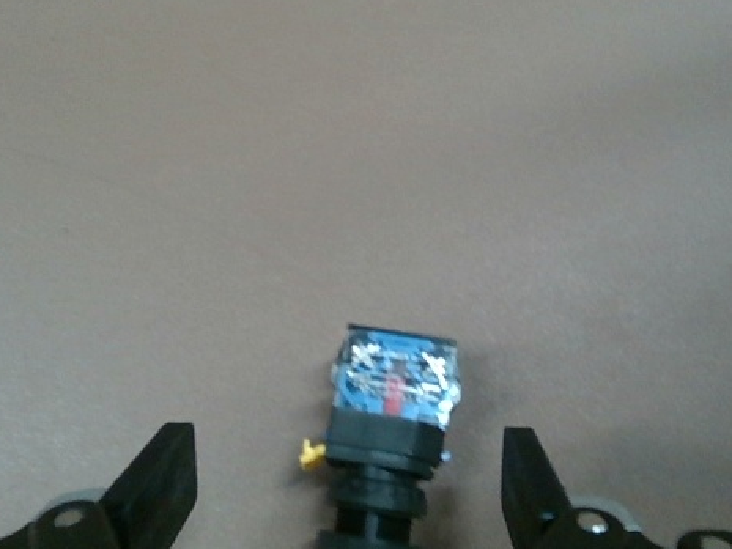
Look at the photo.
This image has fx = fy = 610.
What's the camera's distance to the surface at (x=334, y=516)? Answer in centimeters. It's about 19.0 cm away.
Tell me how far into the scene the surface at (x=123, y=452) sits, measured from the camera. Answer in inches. 7.8 in from the camera.
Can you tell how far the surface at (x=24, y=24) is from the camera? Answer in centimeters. Maybe 25.1 cm.
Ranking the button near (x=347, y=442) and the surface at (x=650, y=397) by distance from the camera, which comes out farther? The more distant is the surface at (x=650, y=397).
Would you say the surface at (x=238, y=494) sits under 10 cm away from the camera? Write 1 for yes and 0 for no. 0
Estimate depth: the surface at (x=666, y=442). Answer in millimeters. 194 mm from the camera.
